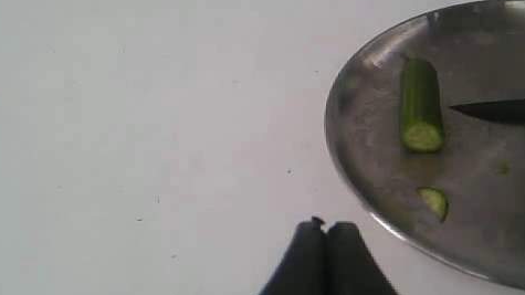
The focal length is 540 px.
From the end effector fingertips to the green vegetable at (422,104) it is 9.0 in.
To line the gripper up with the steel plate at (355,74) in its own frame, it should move 1.0 in right and 1.4 in down.
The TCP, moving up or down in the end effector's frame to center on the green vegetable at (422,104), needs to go 1.5 in down.
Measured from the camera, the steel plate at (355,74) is 15.4 in away.
